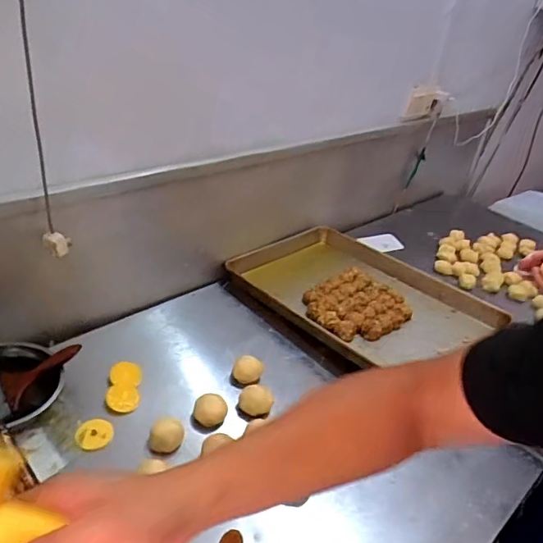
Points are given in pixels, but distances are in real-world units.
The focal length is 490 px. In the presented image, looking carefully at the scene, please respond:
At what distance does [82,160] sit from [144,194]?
0.538 feet

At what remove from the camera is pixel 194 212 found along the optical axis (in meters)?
1.115

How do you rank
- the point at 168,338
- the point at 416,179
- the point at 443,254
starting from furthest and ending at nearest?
the point at 416,179
the point at 443,254
the point at 168,338

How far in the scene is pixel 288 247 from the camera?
131.3 centimetres

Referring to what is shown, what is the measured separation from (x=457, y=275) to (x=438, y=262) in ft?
0.199

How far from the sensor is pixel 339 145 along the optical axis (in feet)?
4.188

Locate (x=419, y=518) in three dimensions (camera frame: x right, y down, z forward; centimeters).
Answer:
(22.8, 38.1, 75.7)

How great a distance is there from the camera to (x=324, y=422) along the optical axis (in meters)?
0.420

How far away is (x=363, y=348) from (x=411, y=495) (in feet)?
1.099

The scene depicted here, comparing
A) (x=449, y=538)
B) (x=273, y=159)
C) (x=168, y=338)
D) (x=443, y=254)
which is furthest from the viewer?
(x=443, y=254)

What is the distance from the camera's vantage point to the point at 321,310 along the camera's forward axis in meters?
1.103

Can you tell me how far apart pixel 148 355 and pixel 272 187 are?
0.527 m

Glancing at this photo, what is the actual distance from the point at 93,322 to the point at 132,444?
0.320 meters

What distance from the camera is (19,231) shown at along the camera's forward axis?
0.864m

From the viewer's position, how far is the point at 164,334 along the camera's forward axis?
1.041 metres

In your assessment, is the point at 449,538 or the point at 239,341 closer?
the point at 449,538

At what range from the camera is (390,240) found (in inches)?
58.11

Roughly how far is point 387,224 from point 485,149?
1.799 feet

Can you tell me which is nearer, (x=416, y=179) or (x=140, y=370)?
(x=140, y=370)

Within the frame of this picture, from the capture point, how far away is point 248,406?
885 mm

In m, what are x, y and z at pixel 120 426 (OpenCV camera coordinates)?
(-0.255, 0.262, 0.833)

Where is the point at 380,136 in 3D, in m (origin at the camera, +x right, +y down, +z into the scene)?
(0.301, -0.373, 1.359)

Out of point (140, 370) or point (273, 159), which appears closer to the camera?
point (140, 370)
